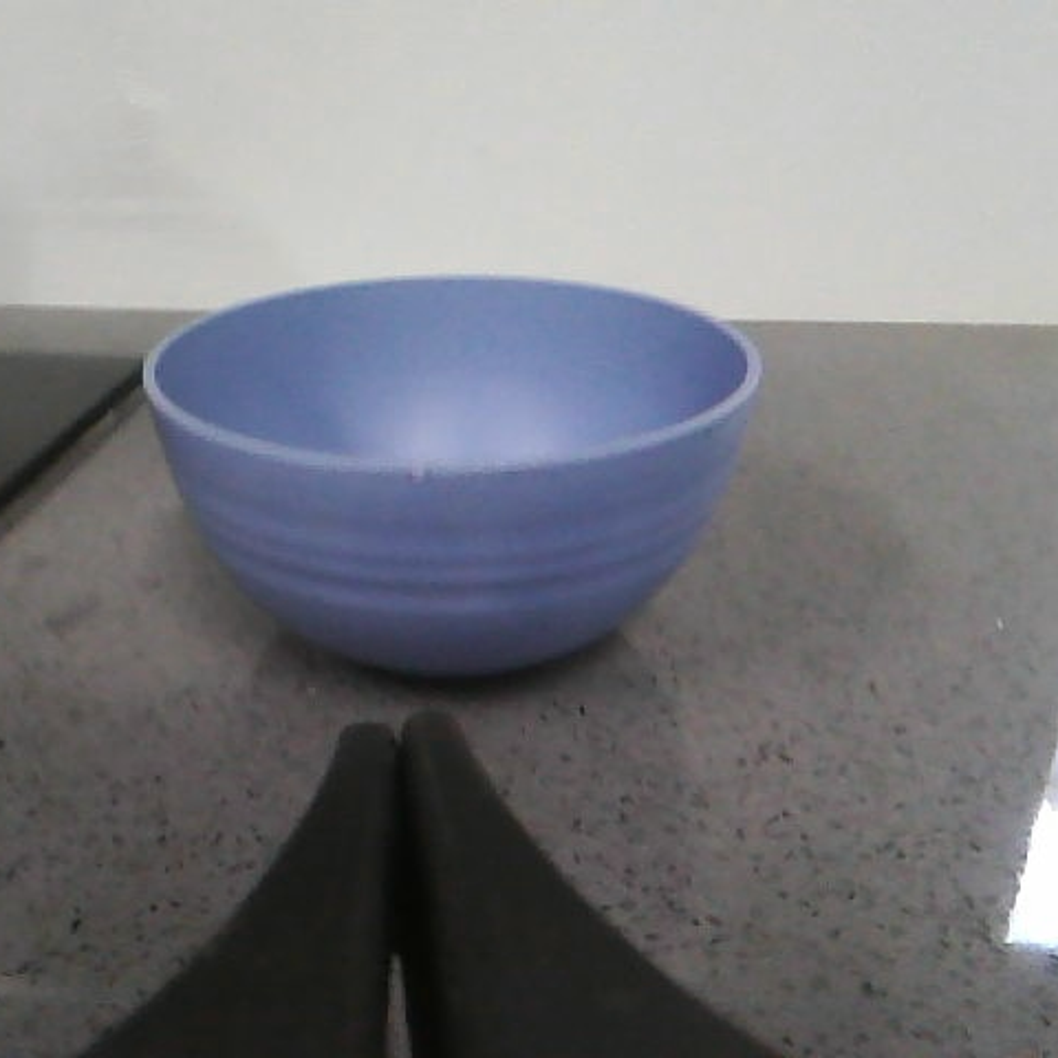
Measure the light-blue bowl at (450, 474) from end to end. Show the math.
Actual size ≈ 11.9 cm
Opposite edges: (175, 476), (728, 476)
Size in pixels = 728 - 175 = 553 px
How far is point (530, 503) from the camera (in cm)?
20.6
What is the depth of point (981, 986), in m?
0.18
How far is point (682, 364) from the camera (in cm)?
29.0
